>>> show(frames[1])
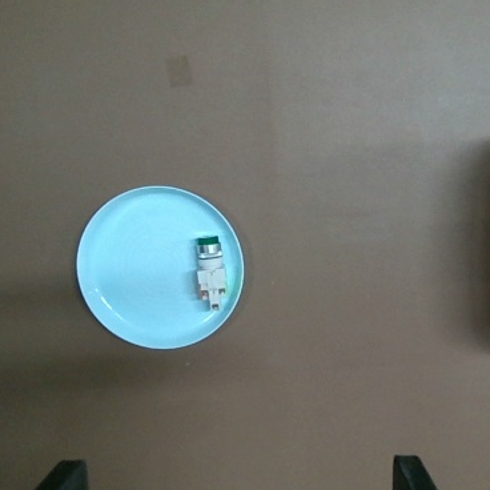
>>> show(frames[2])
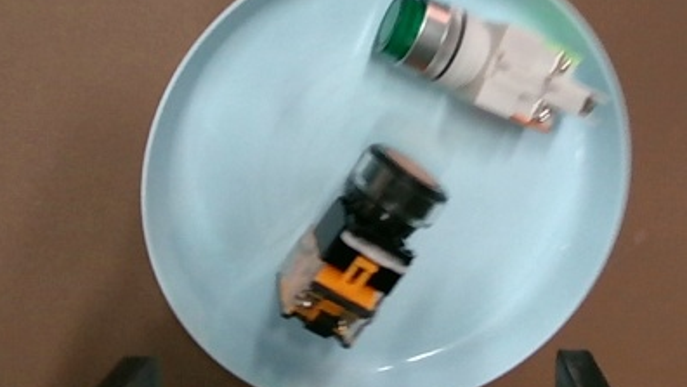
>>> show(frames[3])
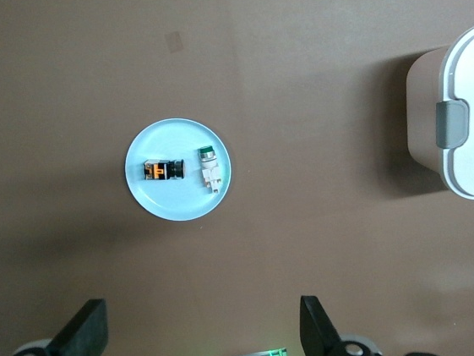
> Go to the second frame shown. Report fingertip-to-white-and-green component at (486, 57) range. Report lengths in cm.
11.3 cm
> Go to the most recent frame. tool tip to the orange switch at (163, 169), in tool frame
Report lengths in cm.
left: 9.8 cm, then up: 4.6 cm, then forward: 40.1 cm
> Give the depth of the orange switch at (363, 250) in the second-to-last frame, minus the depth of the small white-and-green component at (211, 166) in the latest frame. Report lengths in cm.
-33.0 cm
